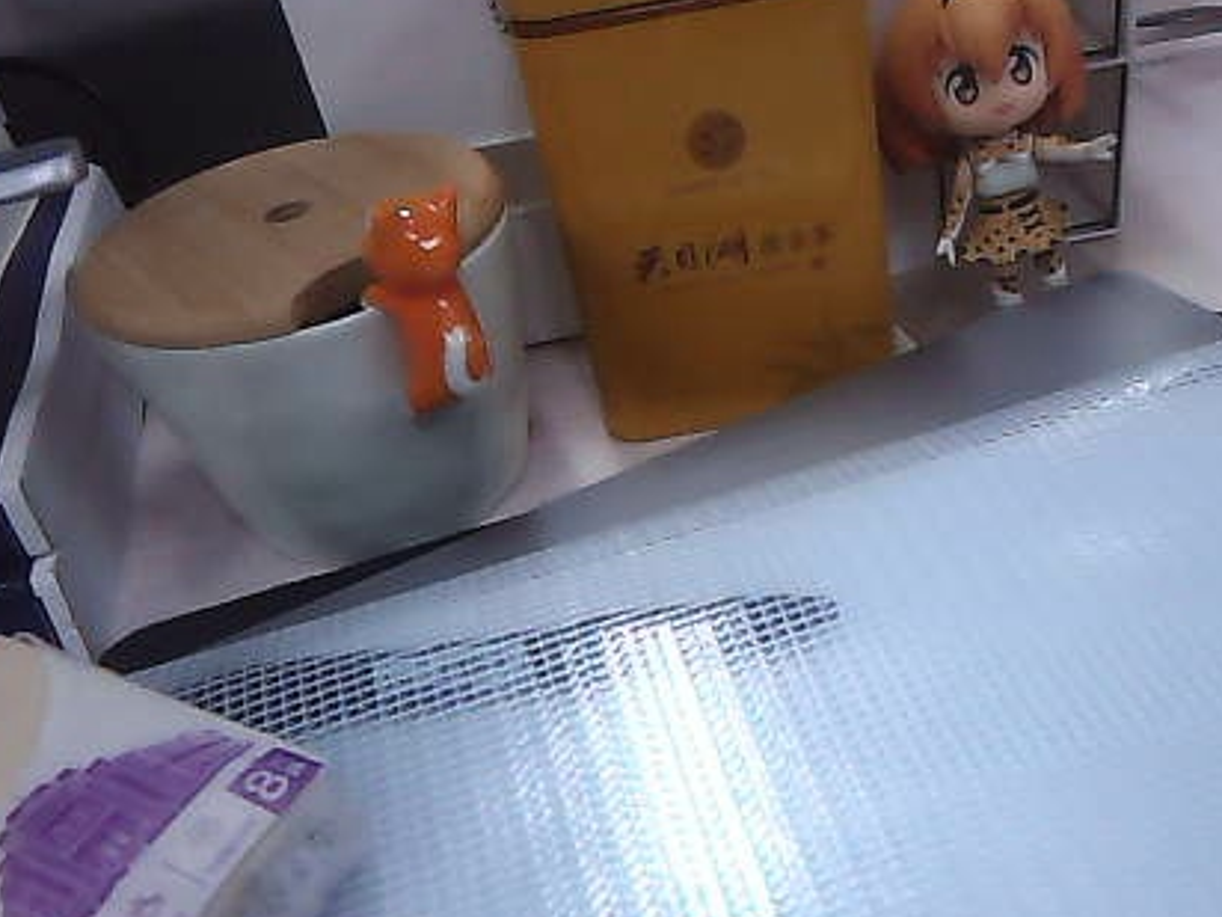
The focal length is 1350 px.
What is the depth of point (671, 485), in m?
0.318
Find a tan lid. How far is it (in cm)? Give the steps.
Position in the image: (247, 250)
Endpoints: (78, 307), (492, 169)
Apparent span = √((492 − 78)² + (307 − 169)²) = 436 px
Real span ≈ 10.4 cm
Depth = focal length × real span ÷ apparent span = 1350 × 10.4 ÷ 436 = 32.2 cm
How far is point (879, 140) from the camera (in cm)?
37.7
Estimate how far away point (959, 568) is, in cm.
27.2
